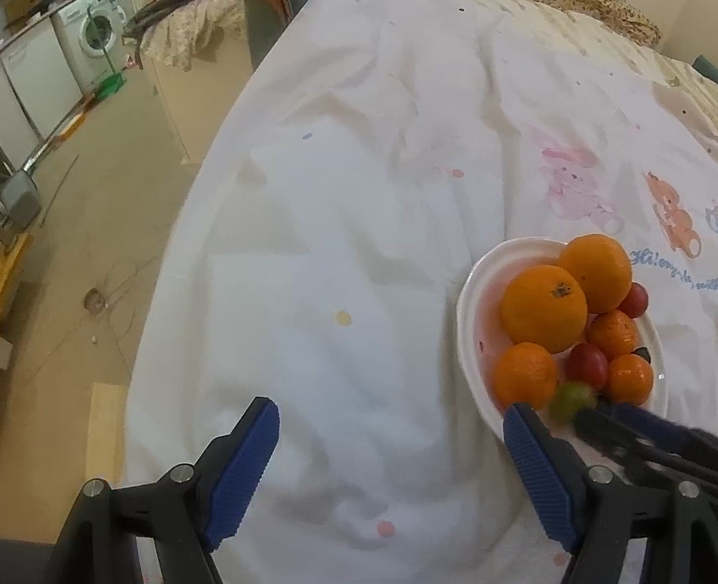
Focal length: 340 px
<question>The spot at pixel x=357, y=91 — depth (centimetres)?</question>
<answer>That's 31.6 cm.</answer>
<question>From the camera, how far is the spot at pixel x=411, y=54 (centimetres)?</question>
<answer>Close to 38.6 cm.</answer>
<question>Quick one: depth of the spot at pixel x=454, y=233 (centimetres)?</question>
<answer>Approximately 25.3 cm.</answer>
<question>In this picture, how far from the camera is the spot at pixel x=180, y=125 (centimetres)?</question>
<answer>71.8 cm.</answer>
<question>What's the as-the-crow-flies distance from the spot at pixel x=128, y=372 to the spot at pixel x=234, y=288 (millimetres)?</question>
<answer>They're about 719 mm apart.</answer>
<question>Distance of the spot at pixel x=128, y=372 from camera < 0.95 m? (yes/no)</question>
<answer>Yes</answer>
